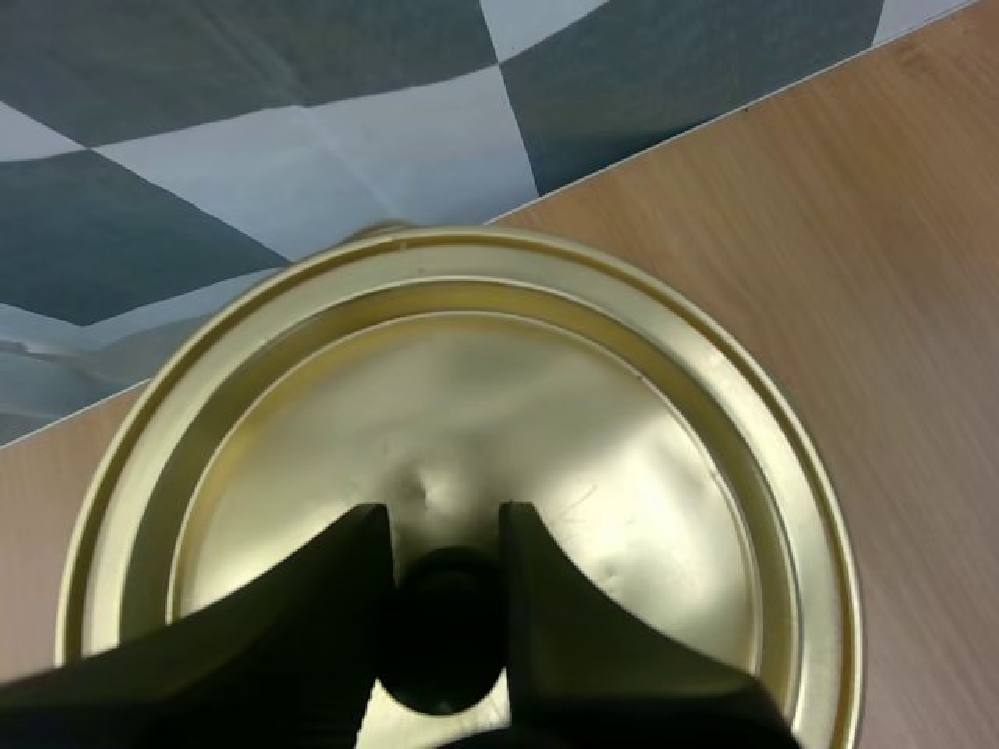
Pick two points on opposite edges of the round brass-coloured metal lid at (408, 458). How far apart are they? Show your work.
Actual span ≈ 16.8 cm
Endpoints: (124, 425), (837, 509)
Span in the image = sqrt((837 - 124)^2 + (509 - 425)^2) = 718 px
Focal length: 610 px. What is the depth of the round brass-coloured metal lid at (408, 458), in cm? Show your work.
Distance from the camera = focal length * actual span / span in the image = 610 * 16.8 / 718 = 14.3 cm
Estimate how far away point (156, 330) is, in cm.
41.6
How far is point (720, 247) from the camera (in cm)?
26.2
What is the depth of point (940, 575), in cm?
22.4
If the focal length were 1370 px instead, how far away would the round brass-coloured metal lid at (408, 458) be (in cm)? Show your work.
Distance from the camera = focal length * actual span / span in the image = 1370 * 16.8 / 718 = 32.1 cm
